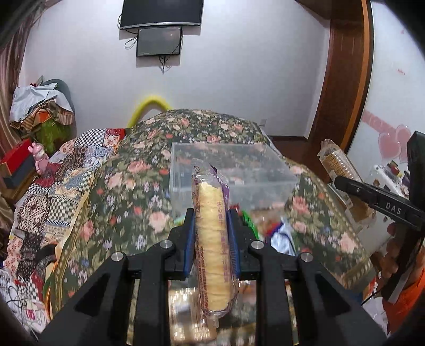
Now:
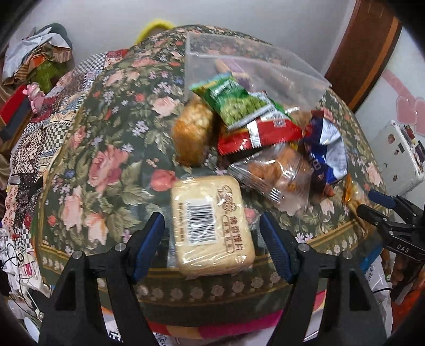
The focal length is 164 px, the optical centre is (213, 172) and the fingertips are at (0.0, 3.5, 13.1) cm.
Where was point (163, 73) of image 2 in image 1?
[155, 185]
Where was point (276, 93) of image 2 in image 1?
[250, 198]
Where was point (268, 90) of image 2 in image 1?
[243, 197]
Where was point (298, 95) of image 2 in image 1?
[270, 194]
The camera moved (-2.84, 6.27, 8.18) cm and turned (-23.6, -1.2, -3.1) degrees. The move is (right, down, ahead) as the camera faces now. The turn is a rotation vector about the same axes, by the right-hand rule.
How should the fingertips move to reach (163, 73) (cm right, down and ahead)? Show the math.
Match in image 1: (155, 185)
Lens distortion: too large to triangulate
Depth by eye ≈ 25.6 cm
Right of the camera ≈ -9.3 cm
Down from the camera ≈ -18.3 cm
Offset = (right, down, depth) - fingertips = (-9.3, -18.3, 25.6) - (0.0, 3.5, 13.1) = (-9.3, -21.8, 12.5) cm
Would closing now pinch that exact spot? no
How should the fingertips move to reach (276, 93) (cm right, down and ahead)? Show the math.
Match in image 1: (250, 198)
Lens distortion: too large to triangulate
Depth by eye ≈ 23.1 cm
Right of the camera ≈ 10.3 cm
Down from the camera ≈ -12.7 cm
Offset = (right, down, depth) - fingertips = (10.3, -12.7, 23.1) - (0.0, 3.5, 13.1) = (10.3, -16.2, 10.0) cm
Would closing now pinch that exact spot? no
